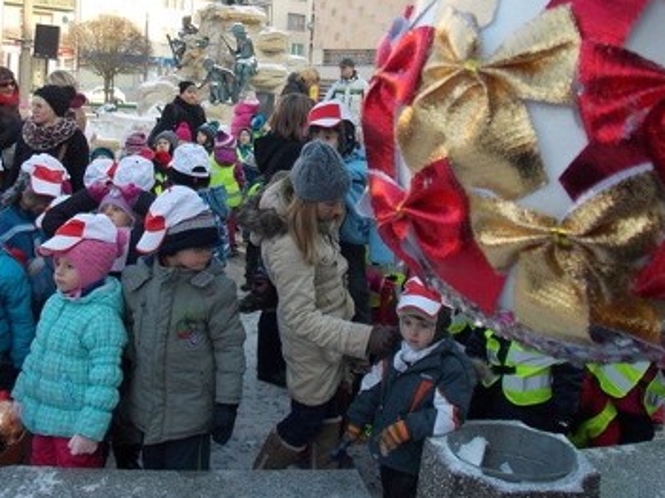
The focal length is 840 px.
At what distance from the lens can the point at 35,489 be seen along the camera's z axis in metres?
2.95

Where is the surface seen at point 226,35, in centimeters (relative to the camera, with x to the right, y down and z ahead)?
(-225, -455, 1750)

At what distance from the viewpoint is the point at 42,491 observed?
2937 mm

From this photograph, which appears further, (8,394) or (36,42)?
(36,42)

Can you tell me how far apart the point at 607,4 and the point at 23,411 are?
118 inches

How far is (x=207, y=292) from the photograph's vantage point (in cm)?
331

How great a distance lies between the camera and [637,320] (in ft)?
3.51

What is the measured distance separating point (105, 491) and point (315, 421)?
1.01 metres

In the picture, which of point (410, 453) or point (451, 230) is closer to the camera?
point (451, 230)

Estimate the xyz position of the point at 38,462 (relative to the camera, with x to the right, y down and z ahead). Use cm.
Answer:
(-118, 85, 345)

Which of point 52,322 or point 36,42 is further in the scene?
point 36,42

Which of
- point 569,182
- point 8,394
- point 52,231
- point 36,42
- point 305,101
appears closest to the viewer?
point 569,182

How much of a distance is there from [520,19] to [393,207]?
319 mm

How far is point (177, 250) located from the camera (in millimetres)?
3294

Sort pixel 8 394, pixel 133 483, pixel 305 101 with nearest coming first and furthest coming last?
pixel 133 483 → pixel 8 394 → pixel 305 101

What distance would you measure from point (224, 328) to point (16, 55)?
6039cm

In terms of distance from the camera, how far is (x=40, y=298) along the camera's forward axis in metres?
4.04

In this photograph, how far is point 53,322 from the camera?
3.29 metres

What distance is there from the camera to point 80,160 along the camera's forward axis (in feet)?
17.6

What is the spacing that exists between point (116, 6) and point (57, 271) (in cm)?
6440

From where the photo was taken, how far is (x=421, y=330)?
3362 millimetres

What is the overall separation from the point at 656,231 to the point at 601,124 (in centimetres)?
14

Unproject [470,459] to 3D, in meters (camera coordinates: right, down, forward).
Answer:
(0.48, 0.73, 3.04)
